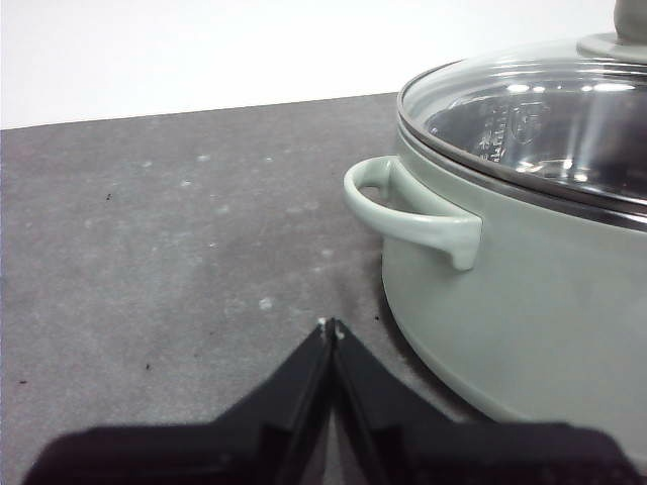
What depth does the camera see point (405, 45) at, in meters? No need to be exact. 0.73 m.
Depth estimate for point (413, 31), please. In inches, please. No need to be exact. 28 in.
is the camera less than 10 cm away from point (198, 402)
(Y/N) N.
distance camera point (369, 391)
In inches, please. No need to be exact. 4 in.
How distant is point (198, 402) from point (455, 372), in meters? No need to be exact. 0.14 m.
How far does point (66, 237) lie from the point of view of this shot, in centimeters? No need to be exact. 41 cm.
